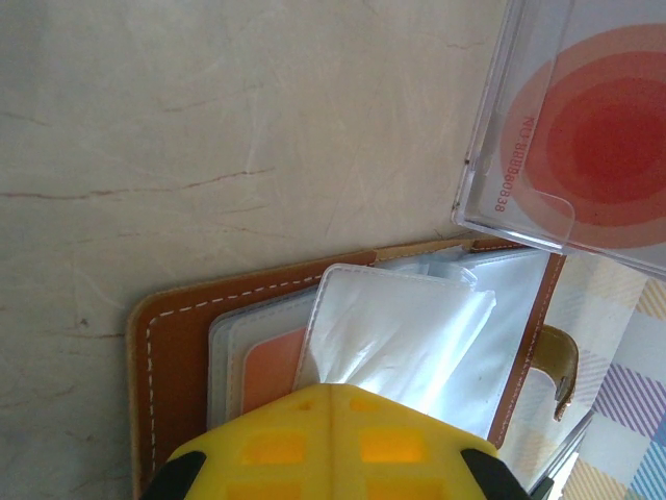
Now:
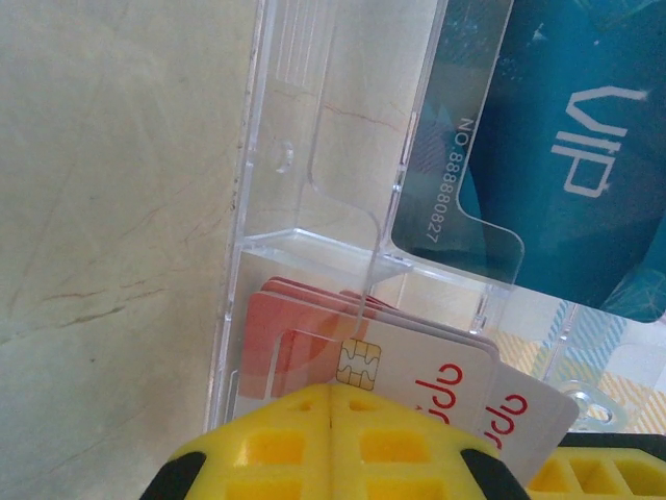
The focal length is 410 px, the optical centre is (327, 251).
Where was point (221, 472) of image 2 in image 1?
on the gripper
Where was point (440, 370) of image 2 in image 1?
out of view
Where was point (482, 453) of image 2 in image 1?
on the gripper
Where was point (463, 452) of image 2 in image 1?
on the gripper
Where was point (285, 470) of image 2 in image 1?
on the gripper
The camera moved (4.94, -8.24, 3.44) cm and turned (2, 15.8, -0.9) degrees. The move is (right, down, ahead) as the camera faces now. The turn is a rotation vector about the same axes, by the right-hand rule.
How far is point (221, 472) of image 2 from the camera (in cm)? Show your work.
Same point in image 1: it moves with the camera, so can't triangulate
Estimated depth ≈ 5.8 cm
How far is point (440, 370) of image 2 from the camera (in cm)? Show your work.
Same point in image 1: out of view, so can't triangulate
Estimated depth ≈ 8.3 cm
